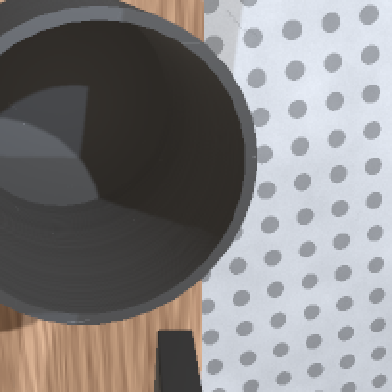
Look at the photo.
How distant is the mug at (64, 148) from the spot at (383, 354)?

6.7 in

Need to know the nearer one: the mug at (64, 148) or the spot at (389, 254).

The mug at (64, 148)

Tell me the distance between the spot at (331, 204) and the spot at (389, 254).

1.4 in

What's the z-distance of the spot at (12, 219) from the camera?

7.9 in

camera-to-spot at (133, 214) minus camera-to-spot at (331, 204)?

-2.2 in

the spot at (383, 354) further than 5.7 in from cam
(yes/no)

Yes

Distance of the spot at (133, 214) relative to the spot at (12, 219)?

1.5 in

